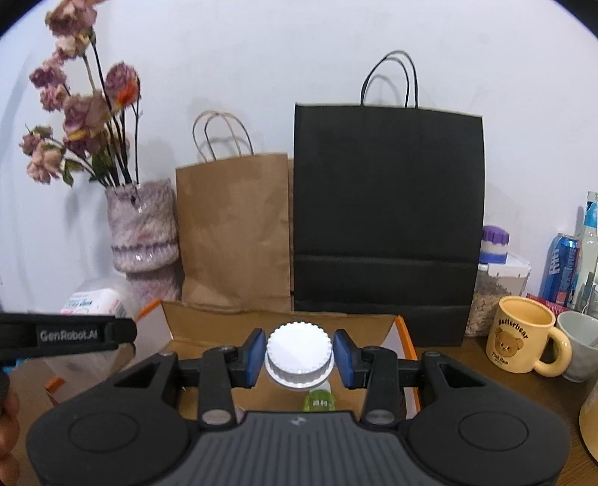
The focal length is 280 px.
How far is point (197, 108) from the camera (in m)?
0.42
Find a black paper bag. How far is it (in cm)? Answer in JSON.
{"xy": [387, 224], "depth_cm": 33.2}
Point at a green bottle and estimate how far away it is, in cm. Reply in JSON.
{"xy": [318, 402], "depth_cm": 24.0}
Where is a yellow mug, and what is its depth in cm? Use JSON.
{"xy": [523, 340], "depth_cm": 26.1}
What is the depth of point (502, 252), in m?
0.32
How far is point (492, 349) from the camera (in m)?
0.31
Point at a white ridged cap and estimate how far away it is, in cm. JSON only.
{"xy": [299, 351], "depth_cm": 13.4}
